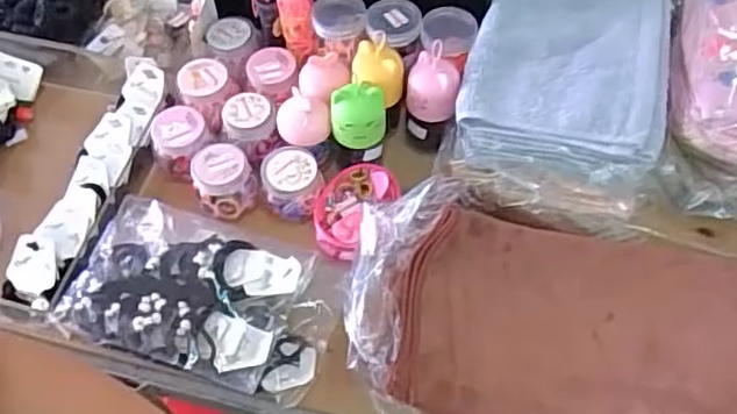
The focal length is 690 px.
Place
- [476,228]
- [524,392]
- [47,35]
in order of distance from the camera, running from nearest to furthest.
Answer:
1. [524,392]
2. [476,228]
3. [47,35]

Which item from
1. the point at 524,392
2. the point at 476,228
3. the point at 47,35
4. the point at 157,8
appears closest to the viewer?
the point at 524,392

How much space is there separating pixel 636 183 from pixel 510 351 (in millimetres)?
198

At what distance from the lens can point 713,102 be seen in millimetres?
629

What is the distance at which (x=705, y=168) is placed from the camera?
0.654 meters

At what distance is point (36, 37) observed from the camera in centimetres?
75.0

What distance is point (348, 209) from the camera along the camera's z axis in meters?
0.672

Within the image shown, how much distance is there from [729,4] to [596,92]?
193mm

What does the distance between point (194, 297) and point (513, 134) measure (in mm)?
317

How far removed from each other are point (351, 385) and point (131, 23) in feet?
1.568

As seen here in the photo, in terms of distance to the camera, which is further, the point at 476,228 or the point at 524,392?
the point at 476,228

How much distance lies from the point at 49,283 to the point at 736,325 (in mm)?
599

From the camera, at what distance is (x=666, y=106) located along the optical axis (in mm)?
641

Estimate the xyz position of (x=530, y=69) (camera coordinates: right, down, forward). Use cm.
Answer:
(15.5, -13.1, 66.0)

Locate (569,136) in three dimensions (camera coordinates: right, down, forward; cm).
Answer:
(17.9, -6.3, 61.7)

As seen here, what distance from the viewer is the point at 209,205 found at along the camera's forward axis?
2.204 ft

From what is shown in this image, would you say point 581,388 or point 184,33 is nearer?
point 581,388

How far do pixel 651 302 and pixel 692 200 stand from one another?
110 mm

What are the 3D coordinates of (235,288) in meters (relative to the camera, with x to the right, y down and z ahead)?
(-0.115, 0.071, 0.600)

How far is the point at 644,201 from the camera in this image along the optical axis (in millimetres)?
646

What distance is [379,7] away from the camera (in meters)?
0.700

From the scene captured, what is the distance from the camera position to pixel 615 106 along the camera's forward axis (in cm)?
62.6

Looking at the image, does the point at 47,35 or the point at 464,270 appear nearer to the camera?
the point at 464,270
